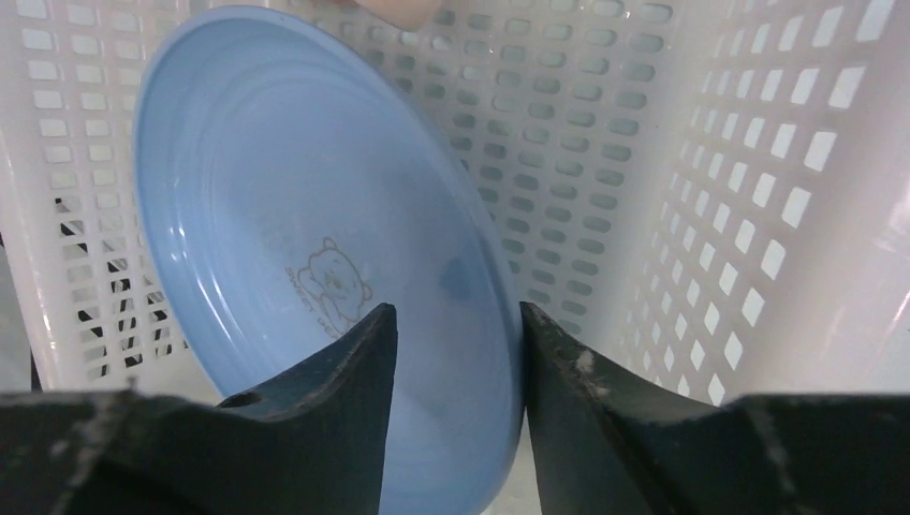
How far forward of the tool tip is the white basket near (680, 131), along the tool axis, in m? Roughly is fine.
approx. 0.06 m

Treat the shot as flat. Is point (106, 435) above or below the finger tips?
below

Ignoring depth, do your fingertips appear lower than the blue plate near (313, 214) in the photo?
yes

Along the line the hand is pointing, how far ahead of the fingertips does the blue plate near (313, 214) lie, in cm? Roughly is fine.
approx. 4 cm

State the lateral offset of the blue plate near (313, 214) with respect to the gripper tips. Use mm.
left: 54 mm

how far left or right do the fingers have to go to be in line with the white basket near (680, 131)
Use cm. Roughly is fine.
right: 8 cm

